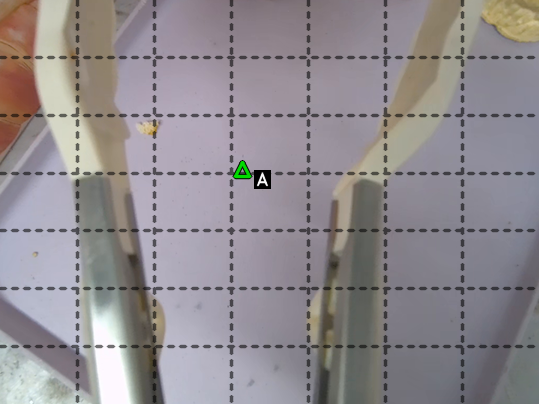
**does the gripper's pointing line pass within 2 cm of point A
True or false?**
true

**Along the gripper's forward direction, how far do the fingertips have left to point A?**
about 12.8 cm

